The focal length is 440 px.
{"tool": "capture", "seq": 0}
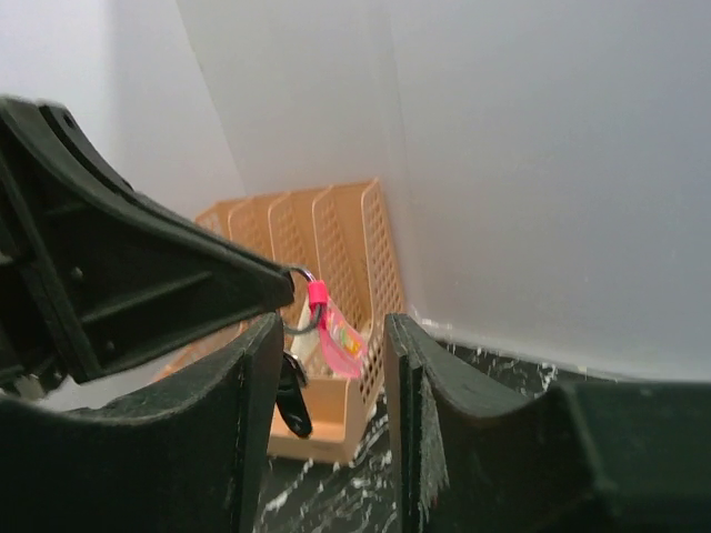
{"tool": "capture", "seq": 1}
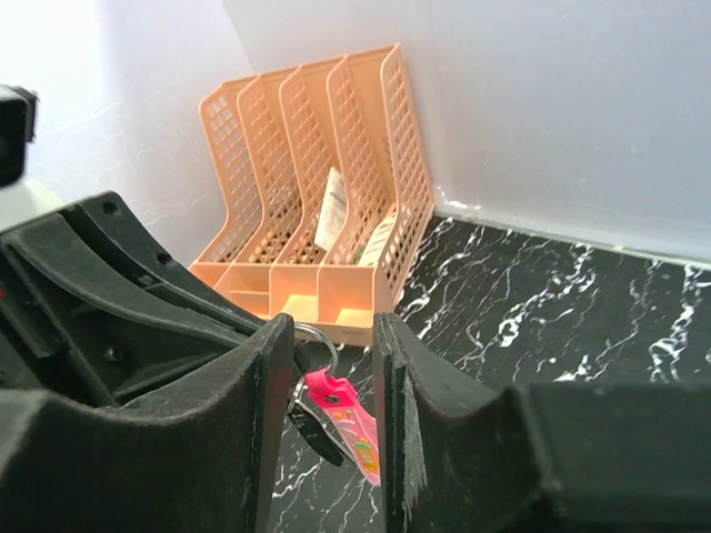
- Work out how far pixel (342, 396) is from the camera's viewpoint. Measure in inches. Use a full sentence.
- Pixel (342, 396) lies at roughly 7 inches from the camera.
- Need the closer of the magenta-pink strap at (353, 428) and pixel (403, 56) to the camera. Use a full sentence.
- Of pixel (403, 56) and the magenta-pink strap at (353, 428), the one nearer the lens is the magenta-pink strap at (353, 428).
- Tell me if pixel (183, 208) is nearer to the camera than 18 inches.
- No.
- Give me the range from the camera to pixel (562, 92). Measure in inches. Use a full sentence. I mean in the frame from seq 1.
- Measured from the camera, pixel (562, 92) is 21 inches away.
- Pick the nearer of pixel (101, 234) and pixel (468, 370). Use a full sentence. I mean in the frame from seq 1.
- Of pixel (101, 234) and pixel (468, 370), the shallower in depth is pixel (101, 234).
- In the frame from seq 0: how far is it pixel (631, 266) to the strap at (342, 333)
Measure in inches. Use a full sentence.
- From pixel (631, 266) to the strap at (342, 333) it is 19 inches.
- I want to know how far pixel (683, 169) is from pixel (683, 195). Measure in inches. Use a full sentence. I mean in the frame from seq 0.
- Pixel (683, 169) and pixel (683, 195) are 1 inch apart.
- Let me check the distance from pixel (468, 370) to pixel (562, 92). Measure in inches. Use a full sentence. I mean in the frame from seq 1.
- Taking depth into account, pixel (468, 370) and pixel (562, 92) are 14 inches apart.
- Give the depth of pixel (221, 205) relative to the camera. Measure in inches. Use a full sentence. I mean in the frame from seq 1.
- The range from the camera to pixel (221, 205) is 34 inches.
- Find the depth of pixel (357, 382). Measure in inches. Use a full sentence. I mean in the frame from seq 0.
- The distance between the lens and pixel (357, 382) is 23 inches.
